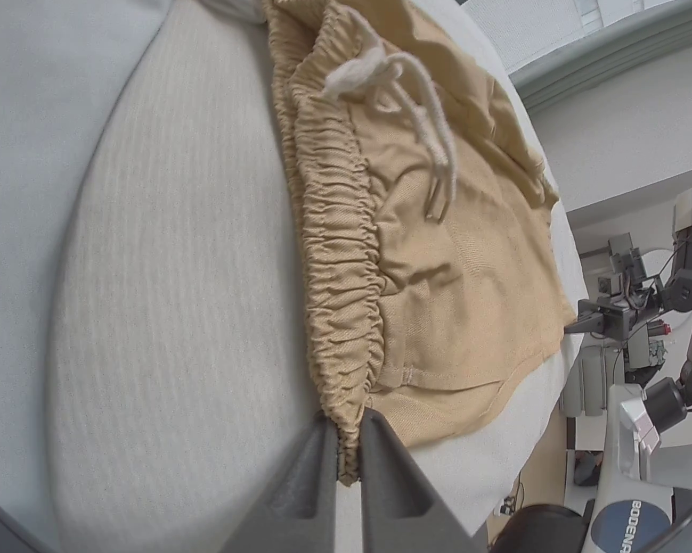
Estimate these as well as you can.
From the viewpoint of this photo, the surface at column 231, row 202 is 8 cm away.
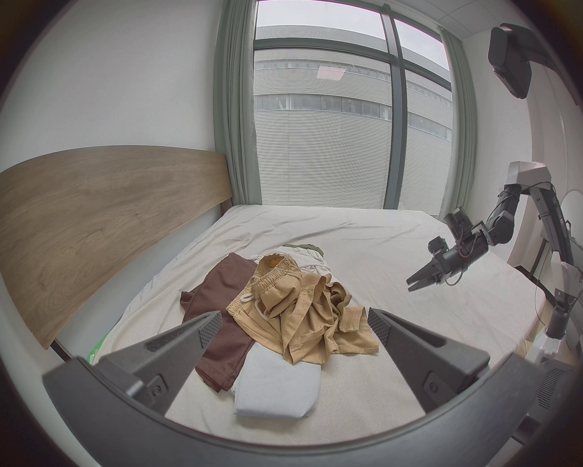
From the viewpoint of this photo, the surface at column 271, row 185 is 145 cm away.
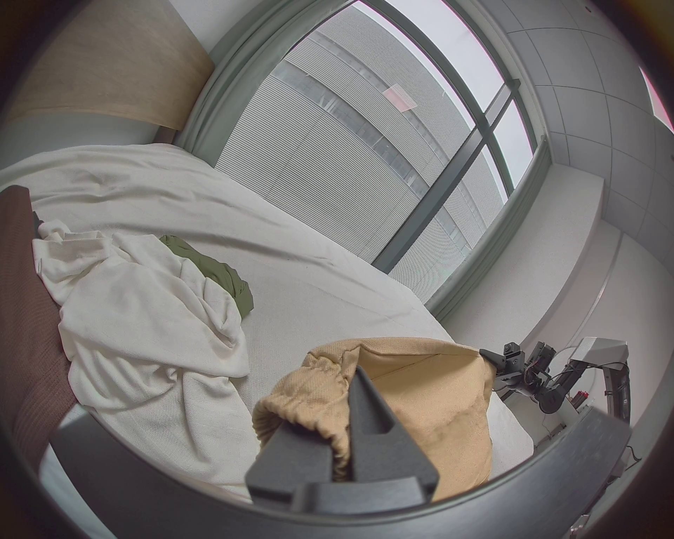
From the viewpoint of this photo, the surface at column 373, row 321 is 49 cm away.
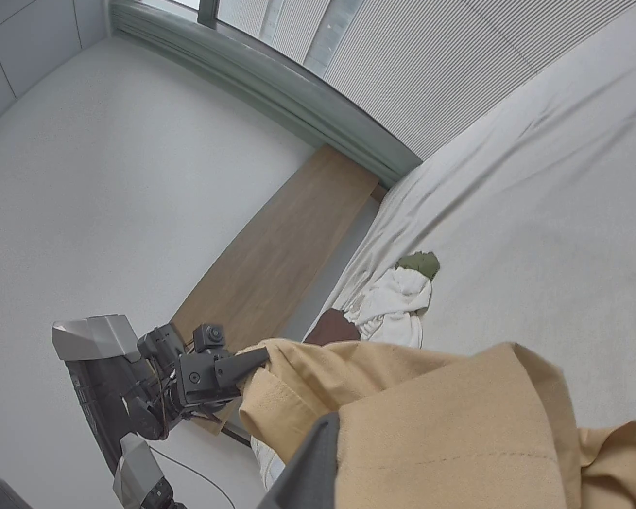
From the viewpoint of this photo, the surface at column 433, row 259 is 49 cm away.
